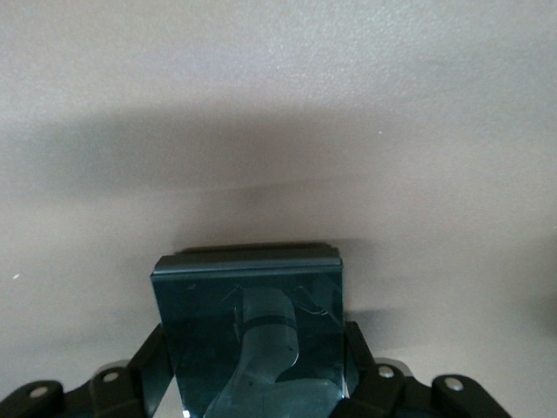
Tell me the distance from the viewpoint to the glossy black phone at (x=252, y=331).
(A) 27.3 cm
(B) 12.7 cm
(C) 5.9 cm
(B) 12.7 cm
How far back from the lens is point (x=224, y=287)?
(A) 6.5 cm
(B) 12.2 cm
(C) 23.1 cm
(B) 12.2 cm
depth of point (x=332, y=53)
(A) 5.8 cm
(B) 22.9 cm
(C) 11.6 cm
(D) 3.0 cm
(C) 11.6 cm
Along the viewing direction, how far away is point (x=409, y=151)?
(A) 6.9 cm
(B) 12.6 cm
(B) 12.6 cm
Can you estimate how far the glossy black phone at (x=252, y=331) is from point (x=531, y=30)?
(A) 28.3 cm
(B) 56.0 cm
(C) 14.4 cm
(C) 14.4 cm
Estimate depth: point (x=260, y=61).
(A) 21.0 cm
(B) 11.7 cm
(B) 11.7 cm
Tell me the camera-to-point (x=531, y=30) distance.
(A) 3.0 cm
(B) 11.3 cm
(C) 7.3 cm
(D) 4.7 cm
(B) 11.3 cm
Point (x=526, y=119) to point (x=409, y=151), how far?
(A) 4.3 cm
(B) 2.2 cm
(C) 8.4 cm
(A) 4.3 cm
